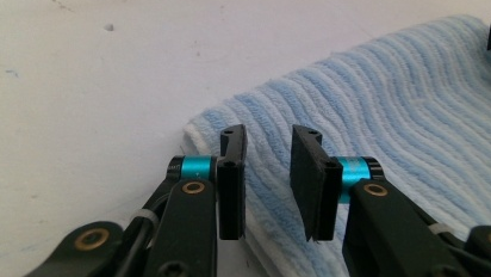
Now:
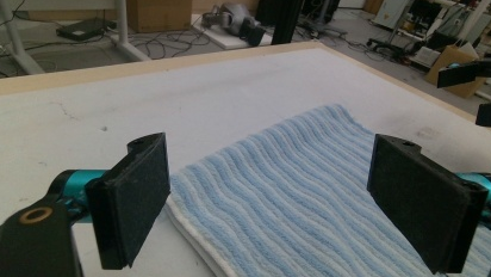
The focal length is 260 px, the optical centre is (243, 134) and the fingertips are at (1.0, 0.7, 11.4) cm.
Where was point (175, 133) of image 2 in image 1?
[215, 43]
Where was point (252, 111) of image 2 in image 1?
[326, 21]
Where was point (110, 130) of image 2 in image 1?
[118, 31]
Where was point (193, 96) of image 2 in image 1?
out of view
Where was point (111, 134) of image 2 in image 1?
[119, 36]
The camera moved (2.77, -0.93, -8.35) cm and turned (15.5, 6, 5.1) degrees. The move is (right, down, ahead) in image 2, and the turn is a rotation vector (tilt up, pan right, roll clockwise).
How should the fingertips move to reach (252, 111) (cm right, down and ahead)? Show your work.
Match in image 1: (326, 21)
Lens distortion: small
Without the rotation = (326, 21) rotated by (-15.5, -6, -5.1) degrees = (285, 94)
Disparity in x = 285 − 252 = 33 px
Pixels from centre = 285 − 243 = 42 px
Depth = (focal length × move right − pixels from centre × move ahead) ÷ disparity = (260 × 2.77 − 42 × (-8.35)) ÷ 33 = (720.2 − (-350.7)) ÷ 33 = 1070.9 ÷ 33 = 32.5 cm
Right of the camera = (x − centre x) × depth ÷ focal length = (252 − 243) × 32.5 ÷ 260 = 1.1 cm
Down from the camera = (y − centre y) × depth ÷ focal length = (111 − 134) × 32.5 ÷ 260 = -2.9 cm
Offset = (right, down, depth) − fingertips = (1.1, -2.9, 32.5) − (1.0, 0.7, 11.4) = (0.1, -3.6, 21.1) cm
Is that point where the fingertips would close? no
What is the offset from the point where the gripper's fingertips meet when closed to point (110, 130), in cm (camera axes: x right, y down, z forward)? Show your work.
Match in image 1: (118, 31)
Lens distortion: small
Without the rotation = (118, 31) rotated by (-15.5, -6, -5.1) degrees = (86, 115)
Disparity in x = 86 − 110 = -24 px
Pixels from centre = 86 − 243 = -157 px
Depth = (focal length × move right − pixels from centre × move ahead) ÷ disparity = (260 × 2.77 − (-157) × (-8.35)) ÷ (-24) = (720.2 − 1310.95) ÷ (-24) = -590.75 ÷ (-24) = 24.6 cm
Right of the camera = (x − centre x) × depth ÷ focal length = (110 − 243) × 24.6 ÷ 260 = -12.6 cm
Down from the camera = (y − centre y) × depth ÷ focal length = (130 − 134) × 24.6 ÷ 260 = -0.4 cm
Offset = (right, down, depth) − fingertips = (-12.6, -0.4, 24.6) − (1.0, 0.7, 11.4) = (-13.6, -1.1, 13.2) cm
Is that point where the fingertips would close? no
